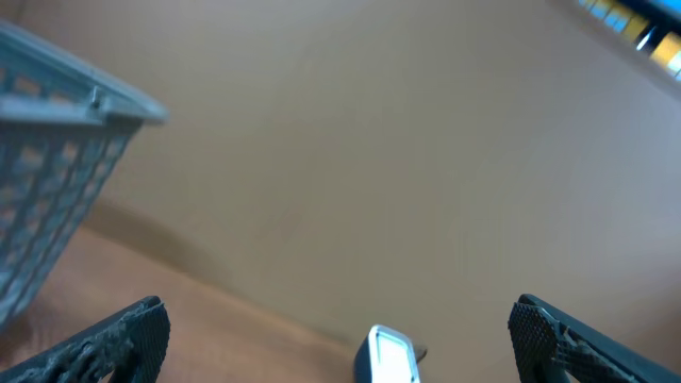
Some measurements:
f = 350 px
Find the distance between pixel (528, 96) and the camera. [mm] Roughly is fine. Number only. 639
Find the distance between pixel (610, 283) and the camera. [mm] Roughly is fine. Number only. 716
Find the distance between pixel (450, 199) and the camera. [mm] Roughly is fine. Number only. 661
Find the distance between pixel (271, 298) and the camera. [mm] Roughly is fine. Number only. 669
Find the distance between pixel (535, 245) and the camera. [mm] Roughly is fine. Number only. 690
